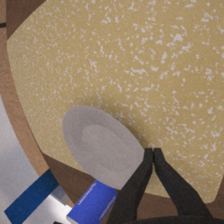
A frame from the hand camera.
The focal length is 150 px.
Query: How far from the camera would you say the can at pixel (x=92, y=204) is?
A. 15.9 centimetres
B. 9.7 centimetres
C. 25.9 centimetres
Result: C
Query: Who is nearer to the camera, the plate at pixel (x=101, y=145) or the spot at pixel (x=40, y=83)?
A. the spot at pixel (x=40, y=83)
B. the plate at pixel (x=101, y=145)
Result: B
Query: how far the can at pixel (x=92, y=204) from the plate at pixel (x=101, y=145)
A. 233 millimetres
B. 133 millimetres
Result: B
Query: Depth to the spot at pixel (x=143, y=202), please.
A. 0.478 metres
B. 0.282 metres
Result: B
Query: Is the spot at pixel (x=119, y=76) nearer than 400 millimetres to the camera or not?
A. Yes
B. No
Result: A
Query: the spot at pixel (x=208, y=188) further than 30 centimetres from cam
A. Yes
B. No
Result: B
